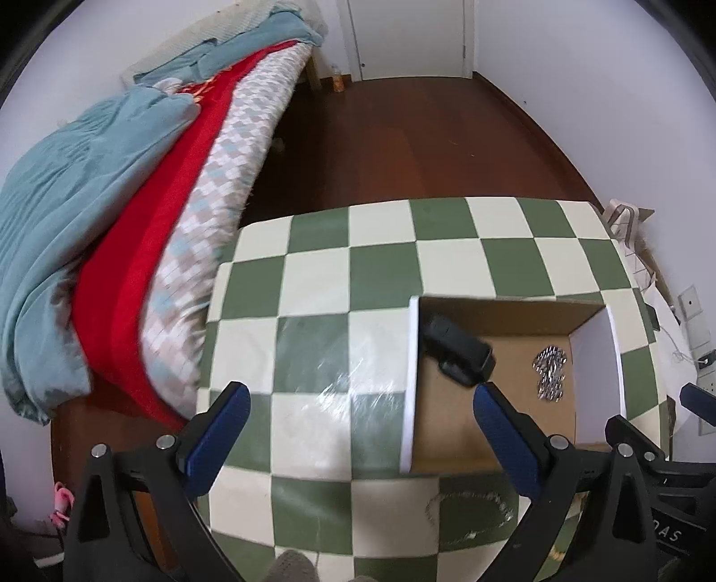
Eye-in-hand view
How far from the camera would you say pixel (x=155, y=353) is? (Unit: cm) Round it. Tell me briefly.
=> From where the picture was taken, pixel (x=155, y=353) is about 26 cm away.
Roughly how far is pixel (x=343, y=463) from pixel (x=470, y=498) in the actual scene? (Unit: cm) Round it. Tell me briefly.
=> The distance from pixel (x=343, y=463) to pixel (x=470, y=498) is 12 cm.
For this image, determine the depth of pixel (x=260, y=418). (Unit: cm) Round it. Tell me briefly.
=> Seen from the camera, pixel (x=260, y=418) lies at a depth of 23 cm.
